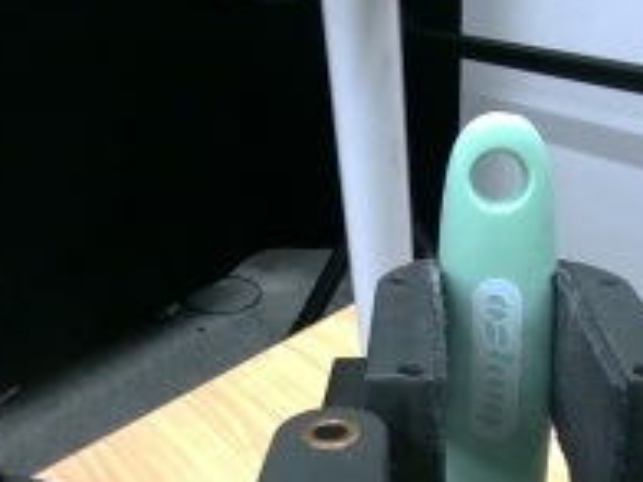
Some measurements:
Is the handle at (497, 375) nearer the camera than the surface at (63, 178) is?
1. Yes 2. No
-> 1. Yes
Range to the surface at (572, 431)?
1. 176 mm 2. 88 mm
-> 2. 88 mm
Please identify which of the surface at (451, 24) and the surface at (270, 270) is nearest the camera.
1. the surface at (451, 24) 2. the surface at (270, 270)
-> 1. the surface at (451, 24)
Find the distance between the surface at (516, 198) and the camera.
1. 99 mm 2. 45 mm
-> 1. 99 mm
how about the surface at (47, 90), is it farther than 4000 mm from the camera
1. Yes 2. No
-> 2. No
